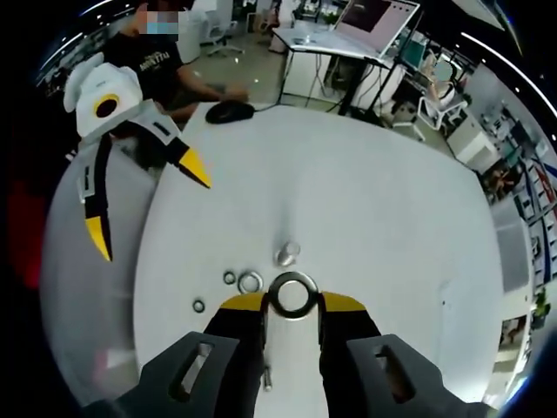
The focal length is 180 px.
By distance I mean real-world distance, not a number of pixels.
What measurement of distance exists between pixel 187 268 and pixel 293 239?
0.535 ft

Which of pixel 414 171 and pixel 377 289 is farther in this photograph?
pixel 414 171

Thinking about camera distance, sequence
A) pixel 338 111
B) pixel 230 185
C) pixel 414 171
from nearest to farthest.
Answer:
pixel 230 185
pixel 414 171
pixel 338 111

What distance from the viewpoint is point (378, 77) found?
1218 millimetres

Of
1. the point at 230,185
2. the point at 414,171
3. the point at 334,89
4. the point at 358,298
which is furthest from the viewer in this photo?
the point at 334,89

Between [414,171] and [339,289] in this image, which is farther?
[414,171]

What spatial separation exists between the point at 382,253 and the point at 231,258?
0.244 meters

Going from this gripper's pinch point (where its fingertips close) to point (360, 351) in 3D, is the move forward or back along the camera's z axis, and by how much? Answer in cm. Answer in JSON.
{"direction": "back", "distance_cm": 7.6}

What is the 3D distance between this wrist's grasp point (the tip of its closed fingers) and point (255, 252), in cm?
13.8

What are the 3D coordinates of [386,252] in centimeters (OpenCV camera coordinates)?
(17.6, 7.0, 28.4)

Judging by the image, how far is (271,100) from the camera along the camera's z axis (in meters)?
1.603

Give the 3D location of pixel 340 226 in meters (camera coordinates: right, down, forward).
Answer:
(0.089, 0.023, 0.291)

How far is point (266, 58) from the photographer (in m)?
2.221

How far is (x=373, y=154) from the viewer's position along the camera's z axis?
0.382 m

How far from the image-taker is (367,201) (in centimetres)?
32.2

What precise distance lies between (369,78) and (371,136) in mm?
1493

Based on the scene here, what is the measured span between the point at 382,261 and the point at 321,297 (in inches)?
8.75

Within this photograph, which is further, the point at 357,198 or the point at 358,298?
the point at 357,198

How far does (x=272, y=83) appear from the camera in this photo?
1.795 m

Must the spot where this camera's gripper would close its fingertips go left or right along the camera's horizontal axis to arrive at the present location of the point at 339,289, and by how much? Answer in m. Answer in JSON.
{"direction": "right", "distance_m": 0.075}

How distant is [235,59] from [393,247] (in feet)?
10.751

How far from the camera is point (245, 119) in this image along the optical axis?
369 millimetres

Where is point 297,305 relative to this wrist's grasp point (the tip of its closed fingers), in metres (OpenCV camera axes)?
(0.012, 0.065, 0.105)

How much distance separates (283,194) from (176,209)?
0.180 meters

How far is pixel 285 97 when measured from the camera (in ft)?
5.416

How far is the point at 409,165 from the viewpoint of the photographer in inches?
15.54

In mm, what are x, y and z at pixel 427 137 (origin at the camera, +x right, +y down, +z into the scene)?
(1832, -978, 1713)
